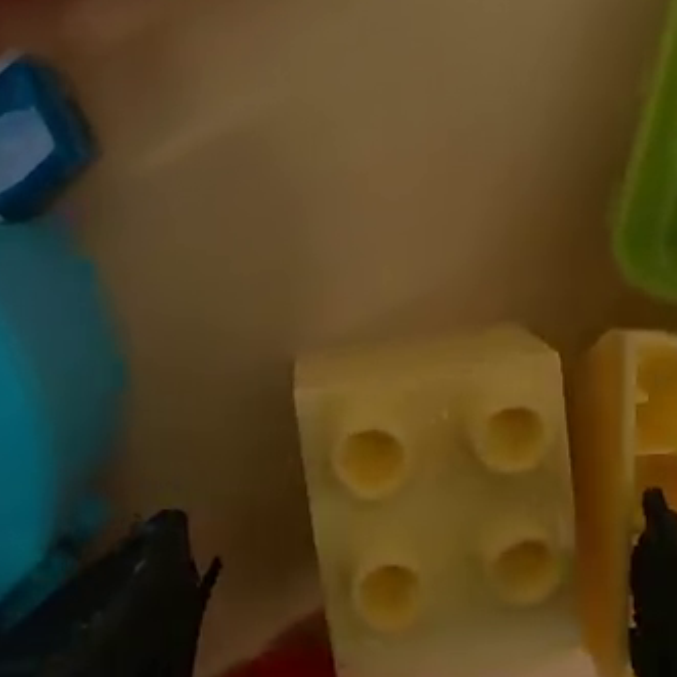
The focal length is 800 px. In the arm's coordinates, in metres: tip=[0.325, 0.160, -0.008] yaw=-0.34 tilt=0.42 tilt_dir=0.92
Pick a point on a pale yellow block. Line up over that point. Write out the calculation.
Pale yellow block: pixel (440, 493)
Spot straight below the gripper: (406, 547)
Gap right in the picture ~ 0.004 m
Gap up in the picture ~ 0.006 m
Picture right, in the arm's axes = (cos(yaw), sin(yaw)) = (cos(-0.34), sin(-0.34)) = (0.943, -0.333)
Picture up, in the arm's axes = (-sin(yaw), cos(yaw)) = (0.333, 0.943)
Move = gap right * picture right + gap up * picture up = 0.004 * (0.943, -0.333) + 0.006 * (0.333, 0.943) = (0.006, 0.004) m
Target = tip + move = (0.325, 0.160) + (0.006, 0.004) = (0.331, 0.164) m
Distance to move = sqrt(0.006**2 + 0.004**2) = 0.007 m
Already lined up (within 0.02 m)? 0.007 < 0.02, so yes
